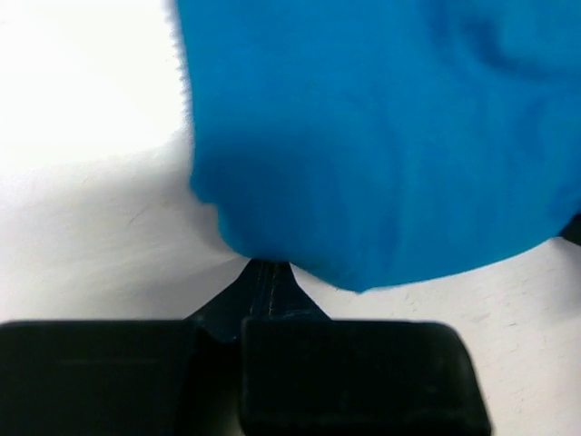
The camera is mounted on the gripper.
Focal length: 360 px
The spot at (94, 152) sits 5 in from the camera.
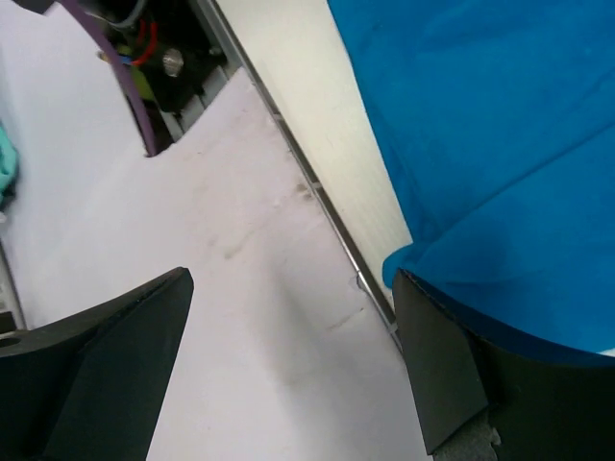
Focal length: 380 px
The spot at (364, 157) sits 8 in from the camera.
